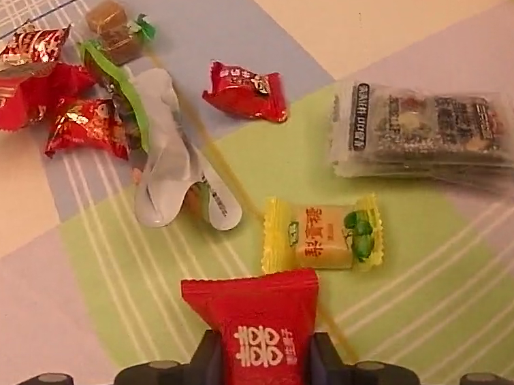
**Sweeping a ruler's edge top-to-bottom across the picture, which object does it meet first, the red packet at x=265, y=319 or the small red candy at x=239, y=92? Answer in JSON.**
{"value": "the small red candy"}

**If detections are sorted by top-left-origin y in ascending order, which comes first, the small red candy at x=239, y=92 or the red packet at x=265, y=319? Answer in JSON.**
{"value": "the small red candy"}

